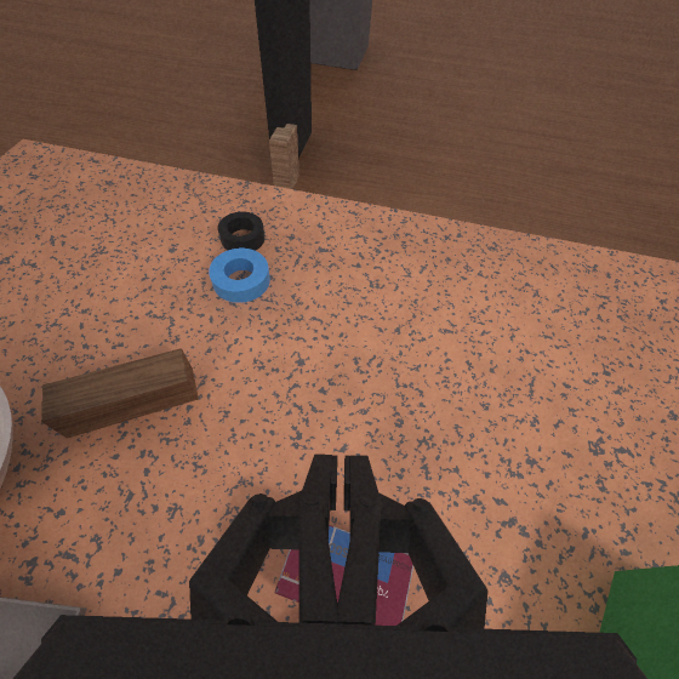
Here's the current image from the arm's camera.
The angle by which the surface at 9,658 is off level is 0 degrees.
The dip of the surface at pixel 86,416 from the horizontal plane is 89 degrees.
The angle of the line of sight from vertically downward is 33 degrees.
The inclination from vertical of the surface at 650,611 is 0 degrees.
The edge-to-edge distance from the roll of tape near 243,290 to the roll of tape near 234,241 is 0.4 in.
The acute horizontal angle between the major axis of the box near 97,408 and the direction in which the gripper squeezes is 22 degrees.
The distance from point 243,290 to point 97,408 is 6.8 in.
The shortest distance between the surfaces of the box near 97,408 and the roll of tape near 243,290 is 3.4 in.
